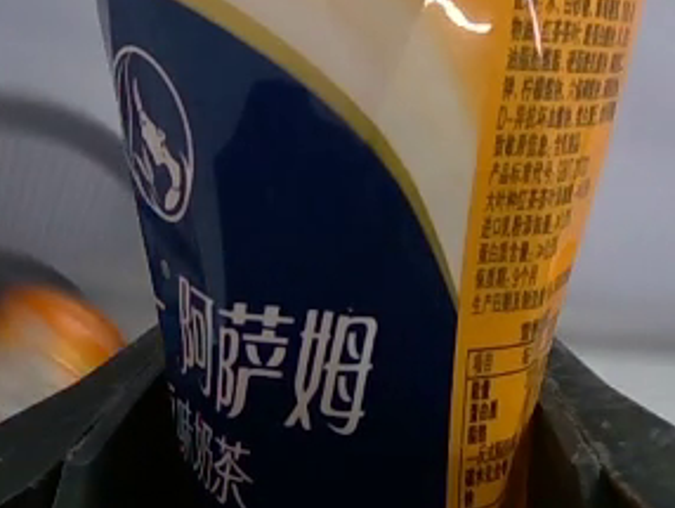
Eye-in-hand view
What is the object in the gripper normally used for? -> It holds a drink, milk tea according to its label.
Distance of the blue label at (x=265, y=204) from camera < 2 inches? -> no
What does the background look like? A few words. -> Blurry, pale grey
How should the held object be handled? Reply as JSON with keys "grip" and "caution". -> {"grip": "firm but gentle, around the sides", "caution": "avoid squeezing hard, and keep it upright when setting it down"}
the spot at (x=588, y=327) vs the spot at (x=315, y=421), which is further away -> the spot at (x=588, y=327)
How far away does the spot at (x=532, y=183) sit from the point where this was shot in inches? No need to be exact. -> 3 inches
